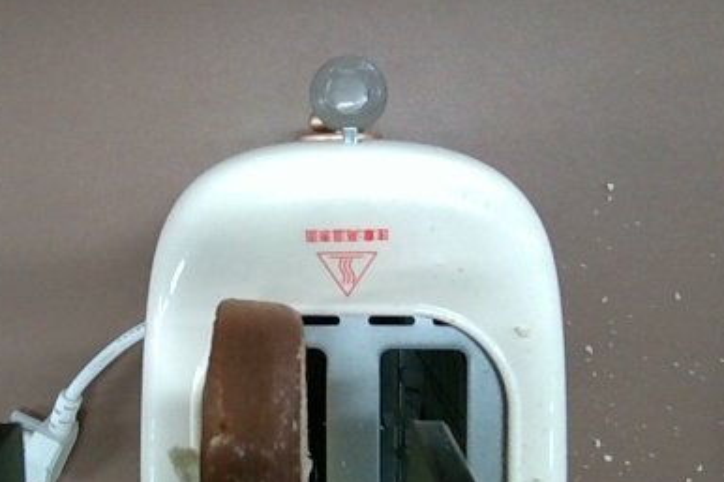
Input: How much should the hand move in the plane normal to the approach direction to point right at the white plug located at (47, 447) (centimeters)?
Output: left: 9.7 centimeters / down: 9.2 centimeters
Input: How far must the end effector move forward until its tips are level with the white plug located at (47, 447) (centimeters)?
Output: around 18.6 centimeters
